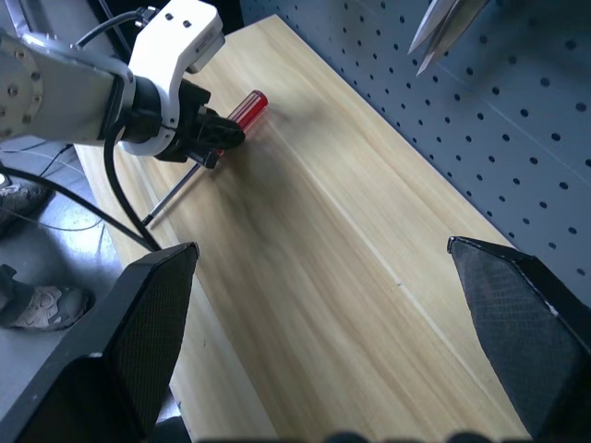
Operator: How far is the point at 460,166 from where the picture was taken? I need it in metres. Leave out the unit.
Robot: 0.338
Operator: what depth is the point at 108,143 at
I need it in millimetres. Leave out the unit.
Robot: 249
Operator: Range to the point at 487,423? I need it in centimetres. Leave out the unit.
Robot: 23.7
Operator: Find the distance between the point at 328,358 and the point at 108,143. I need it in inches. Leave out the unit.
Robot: 8.6
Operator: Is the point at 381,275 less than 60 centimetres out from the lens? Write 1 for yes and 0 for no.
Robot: 1
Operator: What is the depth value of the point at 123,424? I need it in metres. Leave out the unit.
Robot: 0.066
